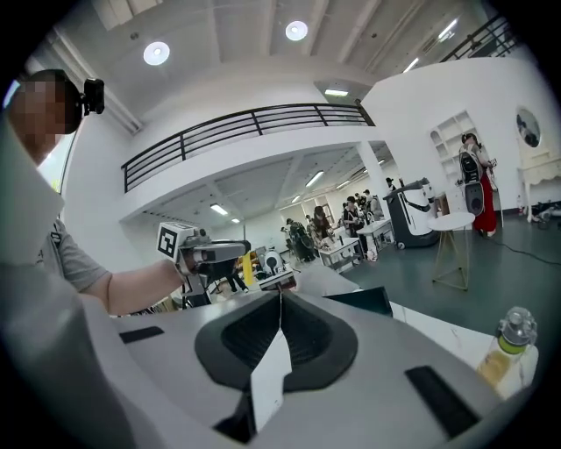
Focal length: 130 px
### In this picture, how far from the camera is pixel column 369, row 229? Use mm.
2483mm

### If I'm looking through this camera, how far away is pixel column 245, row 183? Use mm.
3208mm

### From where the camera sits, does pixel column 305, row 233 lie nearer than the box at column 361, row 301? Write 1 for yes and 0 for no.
0

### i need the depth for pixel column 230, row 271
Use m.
0.264m

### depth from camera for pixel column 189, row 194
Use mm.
2542mm

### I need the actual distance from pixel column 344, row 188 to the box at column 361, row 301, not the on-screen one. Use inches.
252.0in

